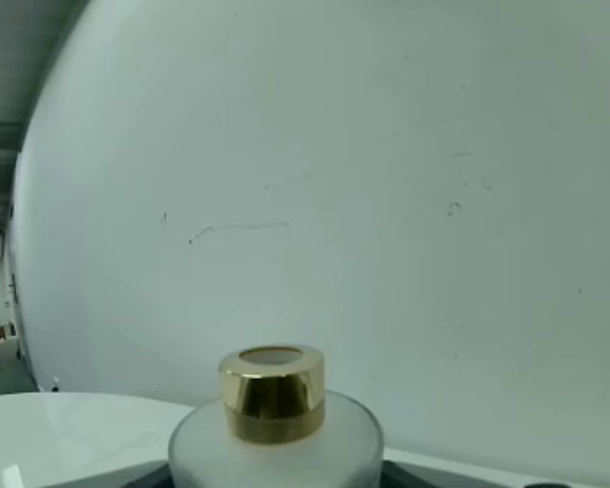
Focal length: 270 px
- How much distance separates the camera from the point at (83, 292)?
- 50.8 centimeters
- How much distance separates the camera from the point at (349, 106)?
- 20.9 centimeters
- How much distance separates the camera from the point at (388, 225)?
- 18.8 centimeters
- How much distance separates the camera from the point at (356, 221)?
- 19.9 centimeters
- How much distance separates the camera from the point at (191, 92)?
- 31.1 centimeters
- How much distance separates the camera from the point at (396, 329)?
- 17.7 centimeters
